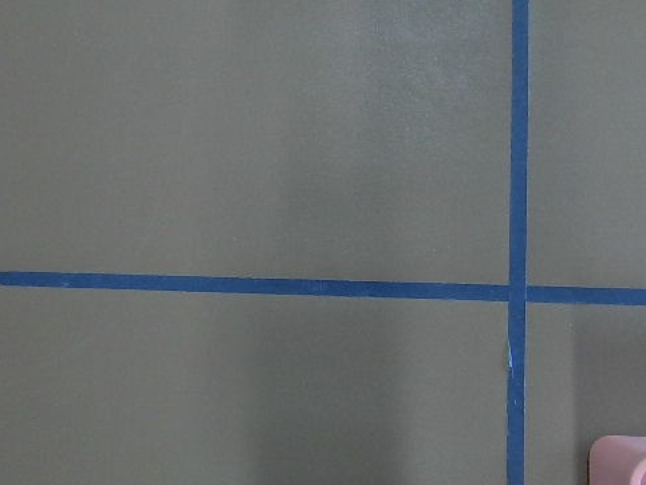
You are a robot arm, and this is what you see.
From where the picture was taken, the spot at (316, 95) is about 40.8 cm away.
The estimated depth of the spot at (587, 66) from the camera is 38.3 cm.
The real-world distance between the spot at (587, 66) and the spot at (579, 193) is approximately 8.2 cm.
As the crow flies, the spot at (346, 358) to the spot at (355, 42) is 20.5 cm.
The scene depth at the spot at (346, 358) is 38.2 cm.
